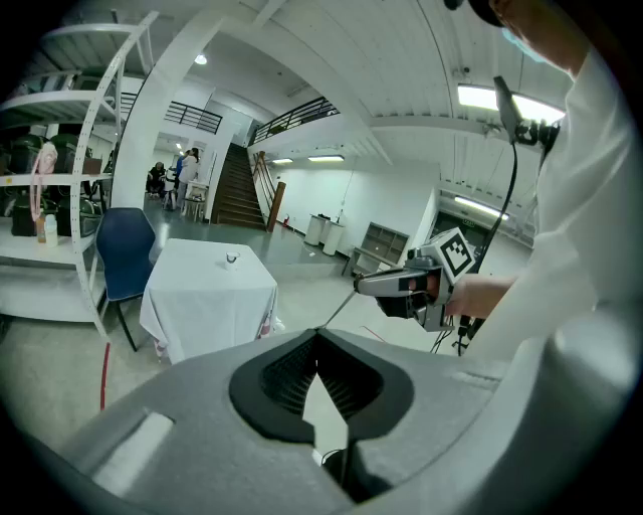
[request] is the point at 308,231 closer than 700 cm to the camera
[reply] Yes
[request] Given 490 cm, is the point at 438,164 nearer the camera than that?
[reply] Yes
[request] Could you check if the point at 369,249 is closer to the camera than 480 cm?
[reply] Yes
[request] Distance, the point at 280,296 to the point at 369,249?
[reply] About 227 cm.
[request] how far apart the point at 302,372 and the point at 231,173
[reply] Around 573 cm.
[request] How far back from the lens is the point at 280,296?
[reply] It's roughly 198 cm from the lens.
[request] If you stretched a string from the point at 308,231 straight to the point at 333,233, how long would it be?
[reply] Straight line: 83 cm.
